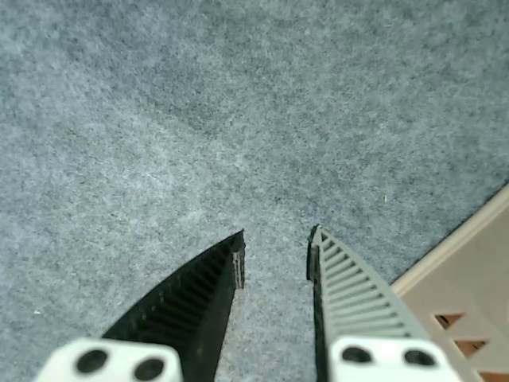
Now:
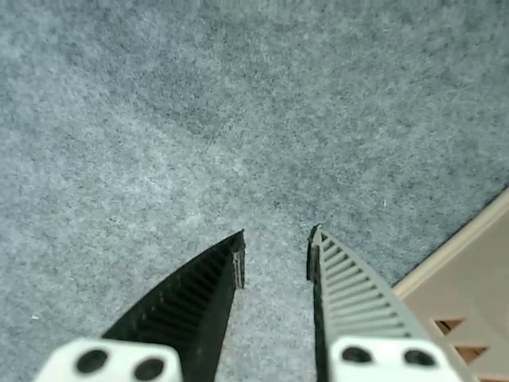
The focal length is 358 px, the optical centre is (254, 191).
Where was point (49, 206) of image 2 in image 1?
[51, 201]
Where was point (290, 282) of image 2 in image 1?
[291, 277]
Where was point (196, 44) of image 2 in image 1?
[197, 39]
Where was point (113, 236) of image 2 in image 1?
[114, 232]
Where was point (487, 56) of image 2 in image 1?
[488, 51]
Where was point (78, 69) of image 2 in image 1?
[79, 65]
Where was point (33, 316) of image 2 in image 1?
[35, 311]
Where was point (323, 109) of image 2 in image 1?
[324, 105]
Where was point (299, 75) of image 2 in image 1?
[300, 70]
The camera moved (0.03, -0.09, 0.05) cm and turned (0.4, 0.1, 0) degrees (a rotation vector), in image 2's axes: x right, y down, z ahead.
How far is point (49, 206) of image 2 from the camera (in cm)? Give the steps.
Same point in image 1: (51, 201)
Lens distortion: small
Corrected for the turn = (51, 201) rotated by (-0.4, -0.1, 0) degrees = (50, 204)
Parallax in y = 204 - 206 = -2 px, too small to triangulate
Depth by eye: about 15.7 cm
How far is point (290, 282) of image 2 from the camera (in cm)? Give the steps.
Same point in image 1: (291, 277)
Lens distortion: small
Corrected for the turn = (291, 277) rotated by (-0.4, -0.1, 0) degrees = (290, 280)
Parallax in y = 280 - 282 = -2 px, too small to triangulate
Depth by eye: about 16.8 cm
